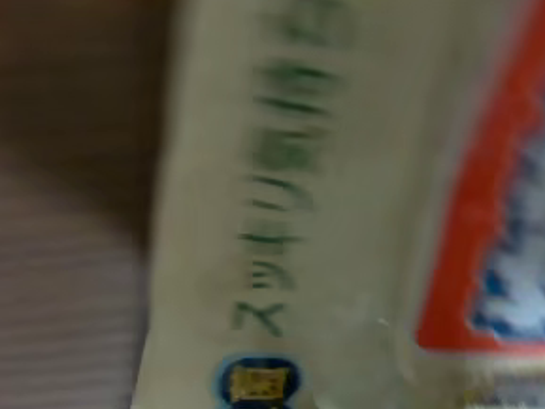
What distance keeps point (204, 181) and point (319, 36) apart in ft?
0.094

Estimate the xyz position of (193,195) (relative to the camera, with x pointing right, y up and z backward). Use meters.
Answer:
(-0.012, 0.001, -0.100)

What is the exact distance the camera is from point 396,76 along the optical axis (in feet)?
0.311

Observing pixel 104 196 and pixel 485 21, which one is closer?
pixel 485 21

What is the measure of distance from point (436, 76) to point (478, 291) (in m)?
0.036

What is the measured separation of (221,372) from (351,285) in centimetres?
2.6

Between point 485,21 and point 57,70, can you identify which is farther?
point 57,70

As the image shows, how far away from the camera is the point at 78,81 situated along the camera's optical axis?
11.2 centimetres

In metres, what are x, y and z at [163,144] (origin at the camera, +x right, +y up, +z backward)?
(-0.018, 0.010, -0.113)

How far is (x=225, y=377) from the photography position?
0.340 ft

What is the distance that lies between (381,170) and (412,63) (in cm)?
1.7

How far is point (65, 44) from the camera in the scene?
11.0 cm

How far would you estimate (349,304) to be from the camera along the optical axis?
3.96 inches

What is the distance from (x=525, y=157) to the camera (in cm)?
9.5

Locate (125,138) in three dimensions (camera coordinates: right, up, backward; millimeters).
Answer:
(-25, 11, -114)

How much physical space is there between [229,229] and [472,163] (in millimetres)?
40

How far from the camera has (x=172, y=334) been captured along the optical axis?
0.105m

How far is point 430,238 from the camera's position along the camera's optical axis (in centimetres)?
9.8

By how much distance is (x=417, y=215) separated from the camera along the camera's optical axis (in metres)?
0.098
